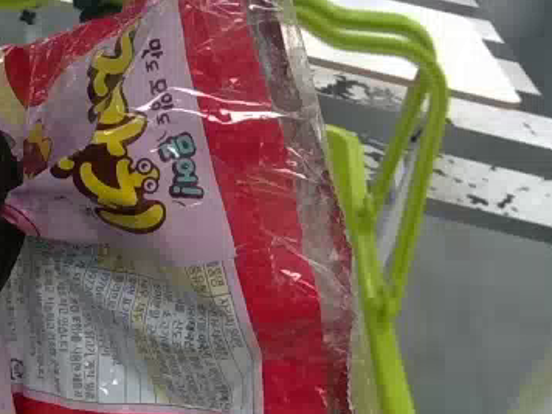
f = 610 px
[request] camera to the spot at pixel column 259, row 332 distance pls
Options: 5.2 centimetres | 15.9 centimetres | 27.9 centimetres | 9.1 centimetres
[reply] 15.9 centimetres
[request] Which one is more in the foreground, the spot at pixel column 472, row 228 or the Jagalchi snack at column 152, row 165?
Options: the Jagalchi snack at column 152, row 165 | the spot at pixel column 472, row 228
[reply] the Jagalchi snack at column 152, row 165
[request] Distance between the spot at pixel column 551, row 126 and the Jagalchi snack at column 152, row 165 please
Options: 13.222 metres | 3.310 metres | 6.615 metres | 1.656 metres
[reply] 3.310 metres
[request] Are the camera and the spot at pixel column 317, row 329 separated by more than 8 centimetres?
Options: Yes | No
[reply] Yes
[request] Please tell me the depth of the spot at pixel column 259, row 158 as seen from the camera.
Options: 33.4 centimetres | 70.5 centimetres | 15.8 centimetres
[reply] 15.8 centimetres
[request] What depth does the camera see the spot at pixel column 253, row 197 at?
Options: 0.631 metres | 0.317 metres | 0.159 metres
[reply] 0.159 metres
